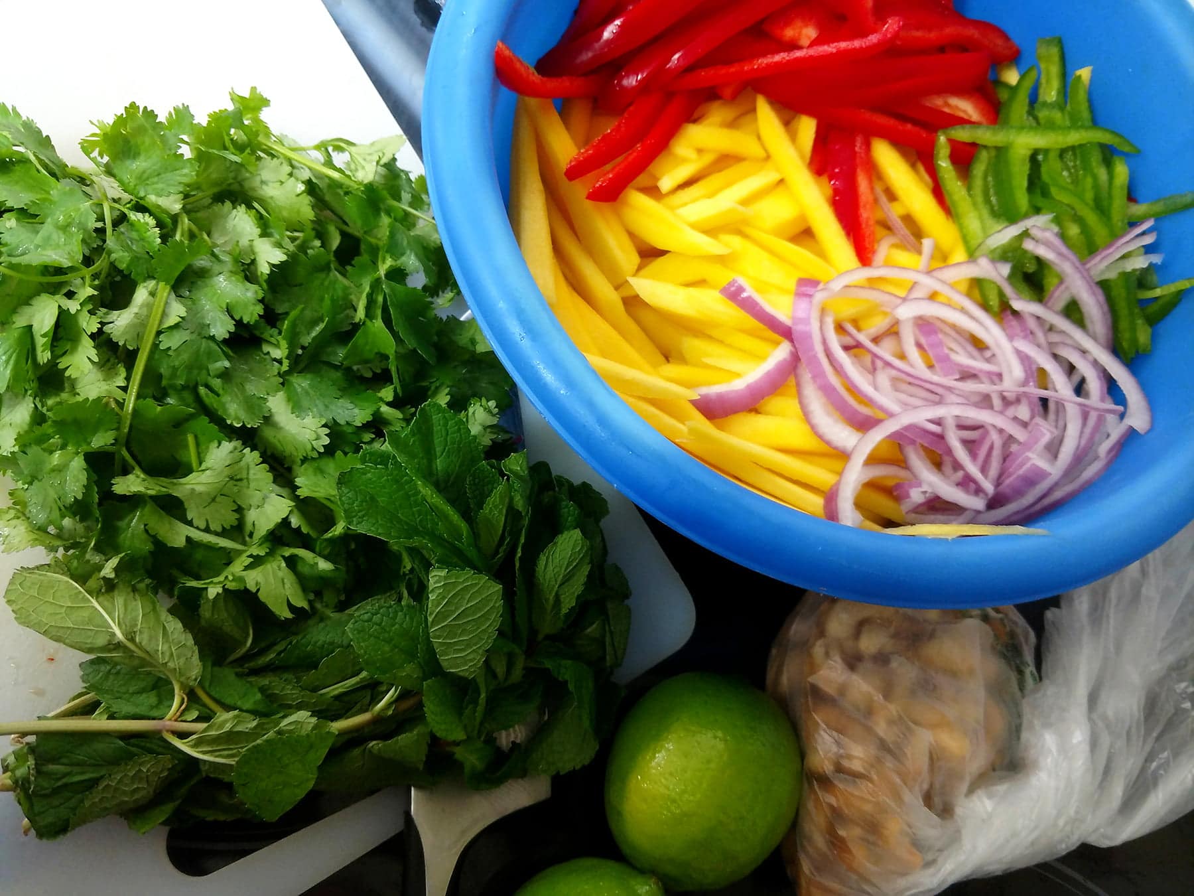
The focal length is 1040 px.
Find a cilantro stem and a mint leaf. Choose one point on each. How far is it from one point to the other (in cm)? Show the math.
Cilantro stem: pixel (140, 372), depth: about 29.6 cm
Mint leaf: pixel (406, 513), depth: about 28.3 cm
Gap across the image: about 8.7 cm
Depth gap = 29.6 - 28.3 = 1.3 cm
Total distance = sqrt(gap across the image^2 + depth gap^2) = sqrt(8.7^2 + 1.3^2) = 8.8 cm
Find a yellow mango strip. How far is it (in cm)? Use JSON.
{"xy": [795, 468], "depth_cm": 29.3}
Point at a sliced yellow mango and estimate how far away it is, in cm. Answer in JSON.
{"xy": [529, 206], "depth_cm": 30.2}
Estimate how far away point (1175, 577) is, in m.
0.346
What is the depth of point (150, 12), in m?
0.371
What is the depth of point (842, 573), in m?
0.261
